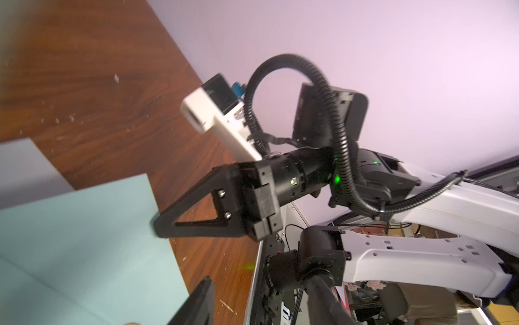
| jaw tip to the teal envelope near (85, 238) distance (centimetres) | 13.9 |
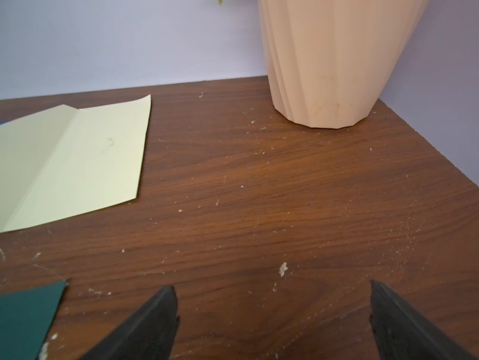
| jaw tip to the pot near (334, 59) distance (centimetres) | 23.9 |
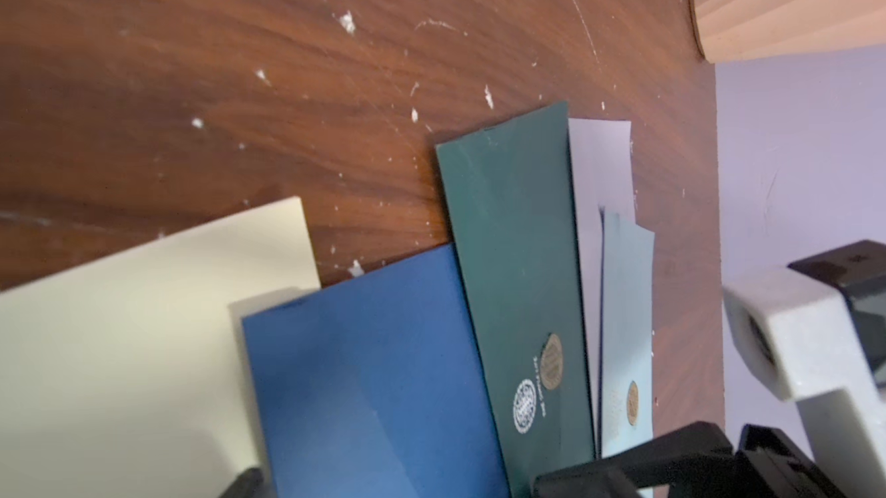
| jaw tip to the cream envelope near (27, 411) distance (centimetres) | 7.2 |
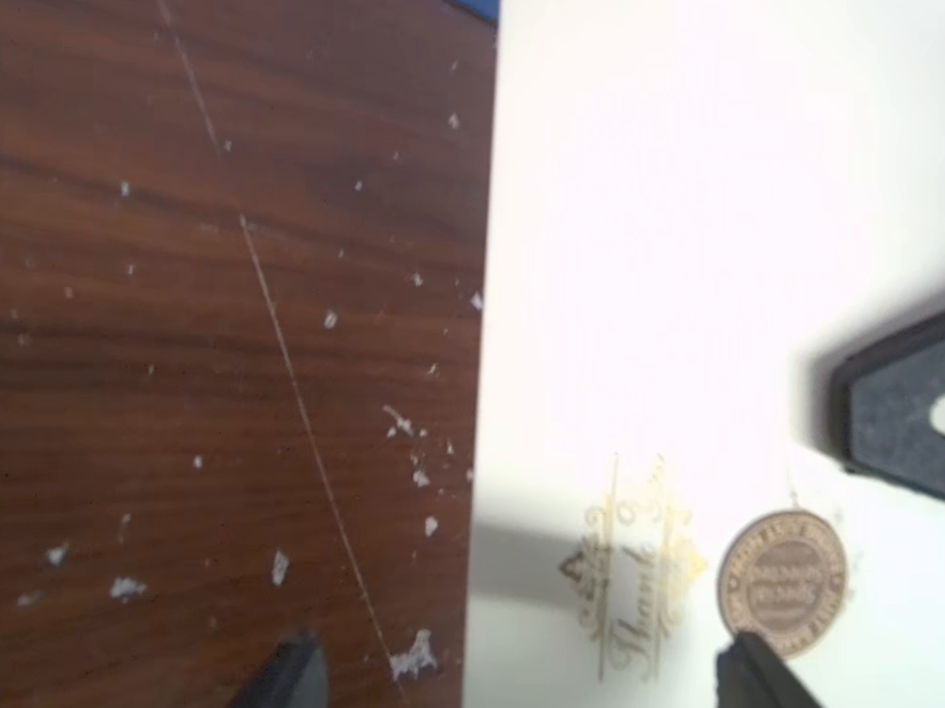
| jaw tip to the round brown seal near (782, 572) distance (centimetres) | 4.2 |
